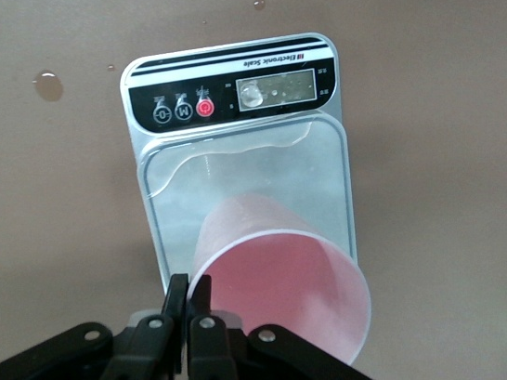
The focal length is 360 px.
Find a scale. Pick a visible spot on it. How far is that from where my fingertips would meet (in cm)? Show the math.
Where the fingertips would meet: at (190, 297), depth ≈ 16.4 cm
Scale: at (231, 120), depth ≈ 24.7 cm
Forward = object depth - fingertip depth = 24.7 - 16.4 = 8.3 cm
Right of the fingertips ≈ 2.3 cm
Down from the fingertips ≈ -9.0 cm
Total distance = √(forward² + right² + down²) = √(8.3² + 2.3² + (-9.0)²) = 12.5 cm
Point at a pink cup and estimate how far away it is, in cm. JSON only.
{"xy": [279, 273], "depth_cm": 23.0}
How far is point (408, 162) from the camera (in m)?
0.291
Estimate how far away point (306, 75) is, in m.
0.247
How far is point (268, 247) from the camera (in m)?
0.243
